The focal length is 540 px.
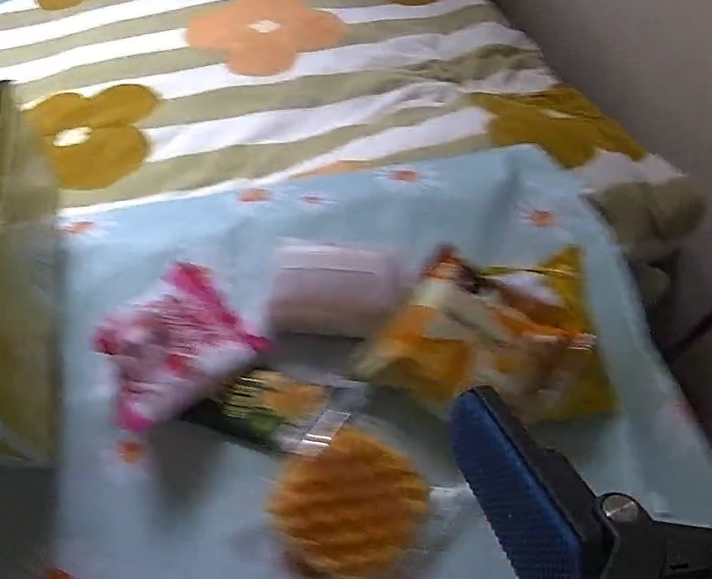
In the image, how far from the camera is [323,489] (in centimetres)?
28.4

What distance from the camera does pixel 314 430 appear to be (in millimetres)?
321

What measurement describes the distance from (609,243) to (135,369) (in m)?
0.352

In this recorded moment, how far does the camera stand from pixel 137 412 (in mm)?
278

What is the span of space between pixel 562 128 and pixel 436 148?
0.188 metres

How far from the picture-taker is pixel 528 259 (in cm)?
41.2

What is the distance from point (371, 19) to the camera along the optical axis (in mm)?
915

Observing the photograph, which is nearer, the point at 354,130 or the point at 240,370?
the point at 240,370

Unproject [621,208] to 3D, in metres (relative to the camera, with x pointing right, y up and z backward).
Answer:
(0.340, 0.090, -0.617)

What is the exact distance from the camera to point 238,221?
419 mm

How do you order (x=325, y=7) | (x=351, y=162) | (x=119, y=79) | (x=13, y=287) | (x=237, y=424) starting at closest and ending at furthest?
(x=13, y=287), (x=237, y=424), (x=351, y=162), (x=119, y=79), (x=325, y=7)

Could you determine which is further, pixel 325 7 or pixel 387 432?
pixel 325 7

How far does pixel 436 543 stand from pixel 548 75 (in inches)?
31.29

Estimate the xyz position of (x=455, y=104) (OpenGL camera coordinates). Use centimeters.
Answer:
(15.4, 26.2, -75.2)

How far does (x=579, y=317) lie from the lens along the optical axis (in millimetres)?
330

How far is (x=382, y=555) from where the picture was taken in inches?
10.65

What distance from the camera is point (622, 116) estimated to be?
93.3cm

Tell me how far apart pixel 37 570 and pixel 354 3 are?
1020 mm

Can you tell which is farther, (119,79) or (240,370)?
(119,79)

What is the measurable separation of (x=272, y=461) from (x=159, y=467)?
0.069m

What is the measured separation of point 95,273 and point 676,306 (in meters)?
0.871

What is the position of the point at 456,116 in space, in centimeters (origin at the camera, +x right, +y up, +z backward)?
(14.9, 23.5, -72.3)

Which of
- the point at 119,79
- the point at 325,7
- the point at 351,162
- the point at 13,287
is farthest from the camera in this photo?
the point at 325,7
